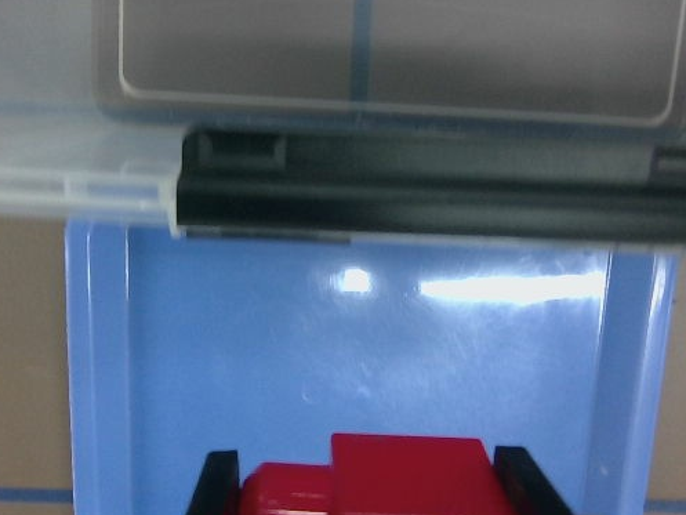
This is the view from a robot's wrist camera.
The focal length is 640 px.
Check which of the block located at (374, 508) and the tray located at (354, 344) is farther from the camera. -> The tray.
